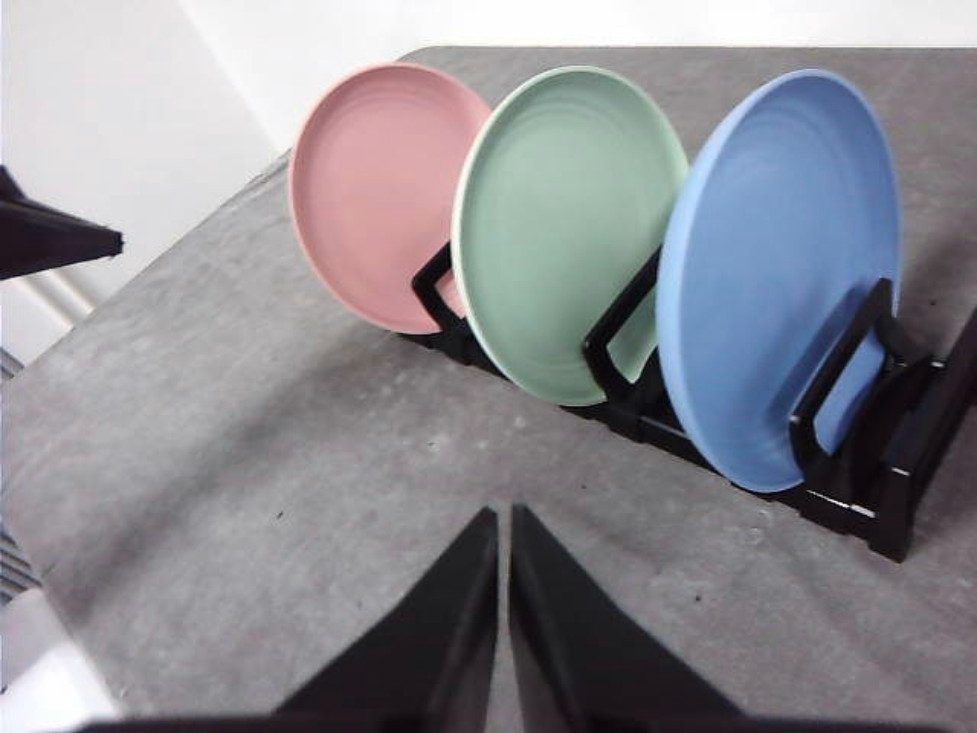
To turn away from the blue plate at (782, 235), should the wrist camera pan left or right?
Answer:
left
Measuring sideways from the blue plate at (782, 235), which edge of the frame, right or left, could a ruler reach in the shortest distance?
Answer:
right
